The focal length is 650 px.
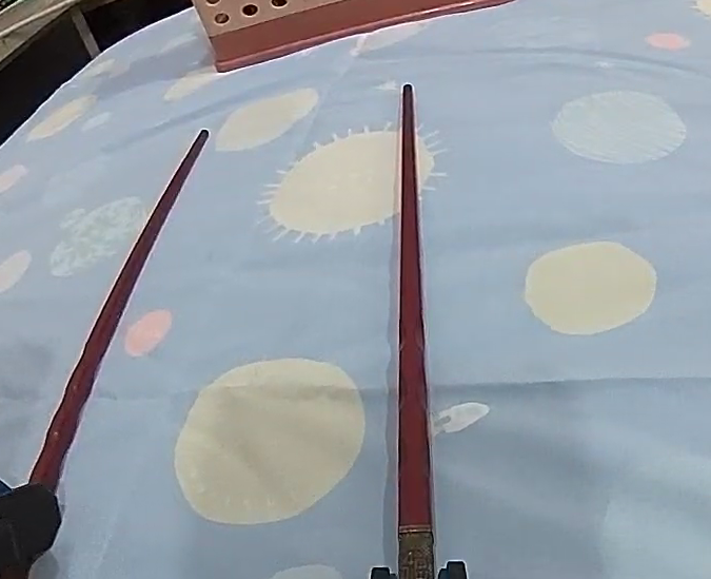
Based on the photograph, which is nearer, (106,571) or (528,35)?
(106,571)

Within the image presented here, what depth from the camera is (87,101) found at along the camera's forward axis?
1.467 ft

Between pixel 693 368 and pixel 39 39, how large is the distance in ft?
2.345

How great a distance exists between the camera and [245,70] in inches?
14.21

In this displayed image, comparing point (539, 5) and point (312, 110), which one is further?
point (539, 5)

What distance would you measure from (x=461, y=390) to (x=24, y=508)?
0.115 m

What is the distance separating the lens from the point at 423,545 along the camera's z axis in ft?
0.403

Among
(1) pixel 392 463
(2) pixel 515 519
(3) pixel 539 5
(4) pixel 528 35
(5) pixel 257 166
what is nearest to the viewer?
(2) pixel 515 519

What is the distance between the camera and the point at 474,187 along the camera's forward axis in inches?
8.27

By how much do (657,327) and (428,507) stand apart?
0.235 feet

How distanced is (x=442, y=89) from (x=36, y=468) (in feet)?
0.693

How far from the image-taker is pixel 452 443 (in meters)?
0.142

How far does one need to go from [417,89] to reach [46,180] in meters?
0.222

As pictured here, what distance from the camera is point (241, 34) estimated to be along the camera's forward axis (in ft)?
1.221

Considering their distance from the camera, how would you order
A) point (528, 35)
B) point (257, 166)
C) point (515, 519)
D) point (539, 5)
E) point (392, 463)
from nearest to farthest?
1. point (515, 519)
2. point (392, 463)
3. point (257, 166)
4. point (528, 35)
5. point (539, 5)

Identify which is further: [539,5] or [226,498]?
[539,5]

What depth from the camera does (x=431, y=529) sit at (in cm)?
12.6

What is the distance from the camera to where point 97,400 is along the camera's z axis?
19.4 centimetres

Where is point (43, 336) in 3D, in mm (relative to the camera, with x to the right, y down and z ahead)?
(-121, 13, 233)

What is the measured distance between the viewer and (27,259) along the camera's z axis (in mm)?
287

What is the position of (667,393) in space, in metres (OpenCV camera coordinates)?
(0.070, 0.021, 0.133)

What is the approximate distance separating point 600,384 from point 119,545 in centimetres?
12.6

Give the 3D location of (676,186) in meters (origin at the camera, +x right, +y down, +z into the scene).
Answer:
(0.097, -0.036, 0.183)
